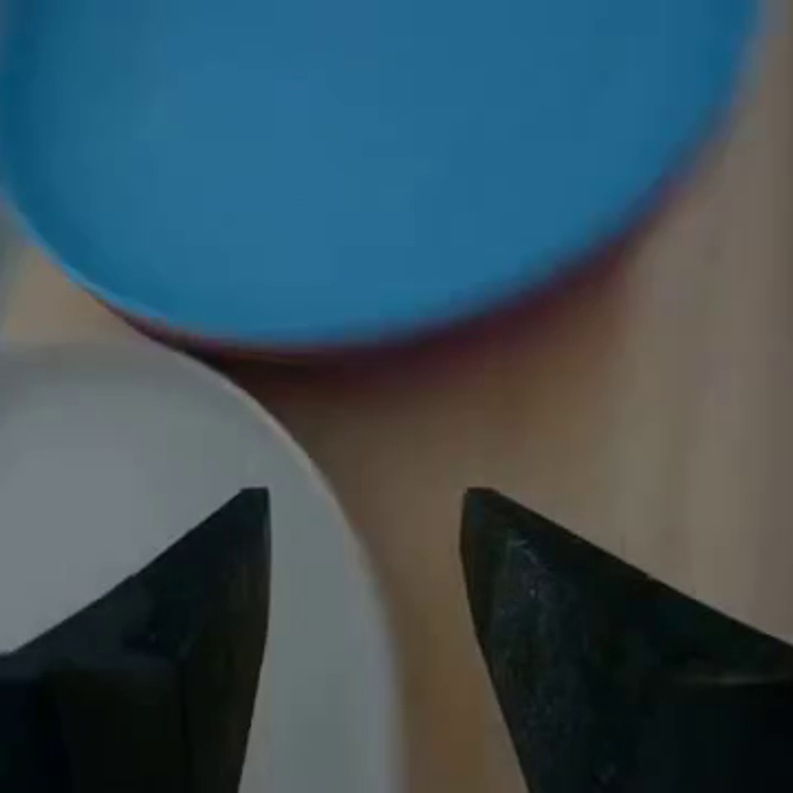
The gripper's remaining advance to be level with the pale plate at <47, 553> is 63 millimetres.
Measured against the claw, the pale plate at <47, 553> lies left.
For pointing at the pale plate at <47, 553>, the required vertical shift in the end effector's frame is down.
